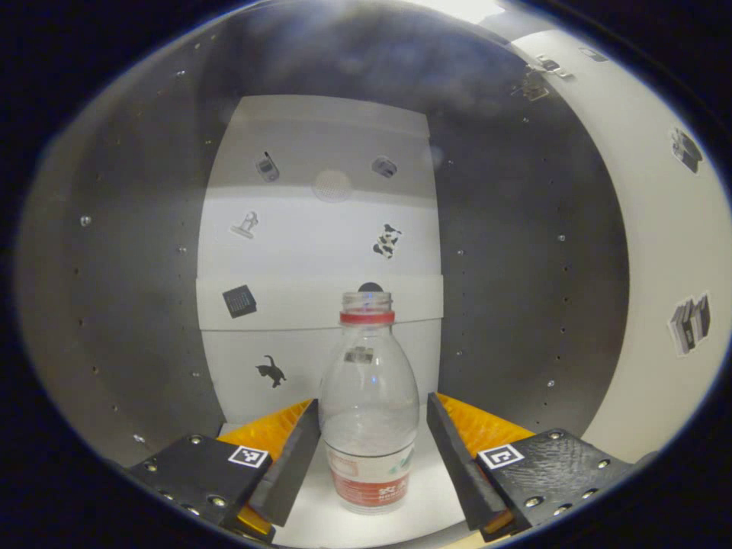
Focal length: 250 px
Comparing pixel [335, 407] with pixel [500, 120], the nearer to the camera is pixel [335, 407].
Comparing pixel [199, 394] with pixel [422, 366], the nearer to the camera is pixel [199, 394].
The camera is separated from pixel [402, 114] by 37cm.
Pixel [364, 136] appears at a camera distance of 35cm.
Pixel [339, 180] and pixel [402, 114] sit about 22cm from each other.
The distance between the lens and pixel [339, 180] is 34cm.
